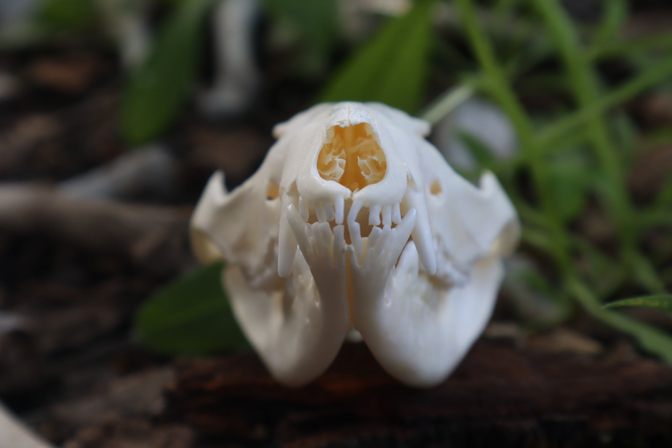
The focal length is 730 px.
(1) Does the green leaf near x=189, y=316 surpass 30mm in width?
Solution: Nope.
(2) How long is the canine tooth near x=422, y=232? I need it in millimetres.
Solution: Approximately 13mm.
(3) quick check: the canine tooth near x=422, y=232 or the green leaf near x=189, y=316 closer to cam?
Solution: The canine tooth.
